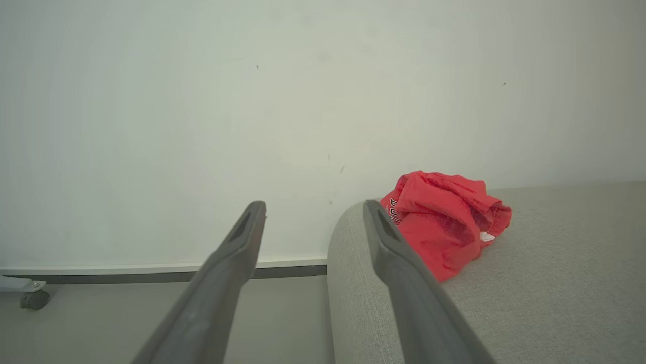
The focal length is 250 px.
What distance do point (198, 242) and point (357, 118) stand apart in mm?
549

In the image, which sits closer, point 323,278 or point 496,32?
point 496,32

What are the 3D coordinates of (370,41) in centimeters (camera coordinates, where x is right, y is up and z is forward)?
(9.3, 32.1, 50.2)

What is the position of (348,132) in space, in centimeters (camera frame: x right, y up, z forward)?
(5.6, 15.7, 58.1)

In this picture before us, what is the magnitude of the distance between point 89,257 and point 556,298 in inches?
41.59

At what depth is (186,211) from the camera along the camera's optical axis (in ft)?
2.160

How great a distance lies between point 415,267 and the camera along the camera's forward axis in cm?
7.7

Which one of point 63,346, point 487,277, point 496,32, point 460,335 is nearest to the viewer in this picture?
point 460,335

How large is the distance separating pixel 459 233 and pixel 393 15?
44.9 cm

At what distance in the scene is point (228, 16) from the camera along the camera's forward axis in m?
0.478

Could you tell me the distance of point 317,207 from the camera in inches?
26.10

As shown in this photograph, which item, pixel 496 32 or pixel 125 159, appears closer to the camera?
pixel 496 32

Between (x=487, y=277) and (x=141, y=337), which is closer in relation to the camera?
(x=487, y=277)

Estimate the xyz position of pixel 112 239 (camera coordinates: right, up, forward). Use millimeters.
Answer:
(-605, -116, 690)

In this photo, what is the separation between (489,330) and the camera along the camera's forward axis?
0.759 feet

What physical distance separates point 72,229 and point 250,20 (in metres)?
0.744

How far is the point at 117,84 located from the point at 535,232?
0.829 metres

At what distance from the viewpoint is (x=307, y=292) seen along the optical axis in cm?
70.6

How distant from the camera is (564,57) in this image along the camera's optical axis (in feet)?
1.689

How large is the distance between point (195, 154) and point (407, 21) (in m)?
0.544

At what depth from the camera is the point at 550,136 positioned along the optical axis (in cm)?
59.1

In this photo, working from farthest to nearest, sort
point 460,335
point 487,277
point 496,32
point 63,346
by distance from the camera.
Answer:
point 63,346 → point 496,32 → point 487,277 → point 460,335

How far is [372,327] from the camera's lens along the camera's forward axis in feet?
0.934
